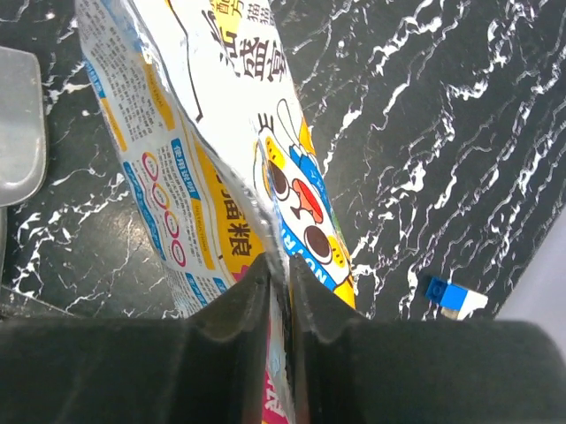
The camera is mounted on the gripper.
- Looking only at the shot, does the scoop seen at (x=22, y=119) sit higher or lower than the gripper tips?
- higher
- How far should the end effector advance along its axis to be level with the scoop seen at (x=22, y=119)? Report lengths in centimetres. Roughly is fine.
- 20 cm
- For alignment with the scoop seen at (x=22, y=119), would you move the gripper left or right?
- left
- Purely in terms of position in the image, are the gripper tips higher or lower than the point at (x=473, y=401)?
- higher
